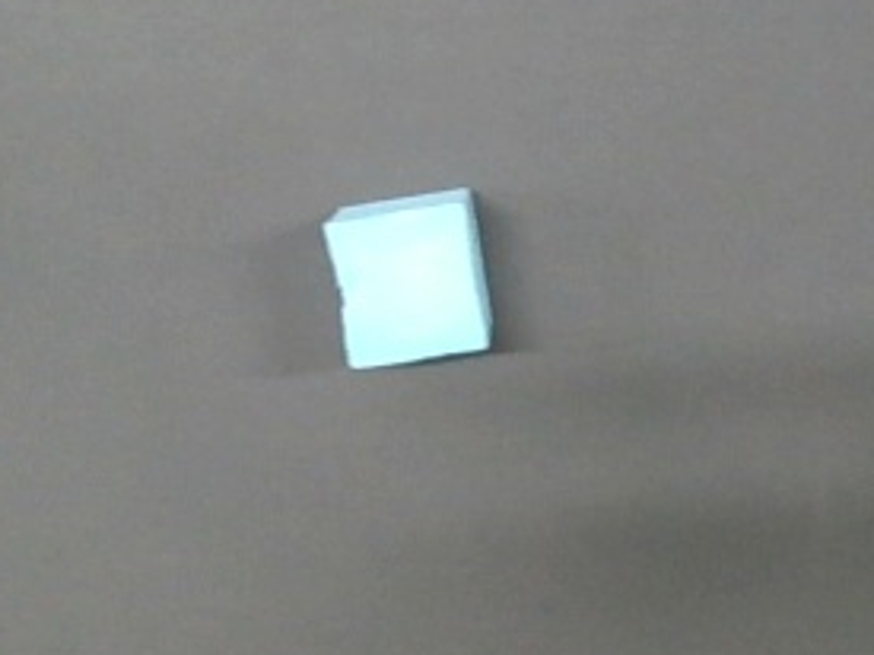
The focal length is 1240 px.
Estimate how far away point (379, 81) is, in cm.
54.2
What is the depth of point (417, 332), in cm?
51.8
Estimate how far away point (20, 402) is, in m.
0.574
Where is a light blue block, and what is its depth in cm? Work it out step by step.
Position in the image: (408, 255)
Edge pixels: (396, 201), (421, 359)
Apparent span = √((421 - 396)² + (359 - 201)²) = 160 px
Actual span ≈ 6.6 cm
Depth = focal length × actual span / apparent span = 1240 × 6.6 / 160 = 51.1 cm
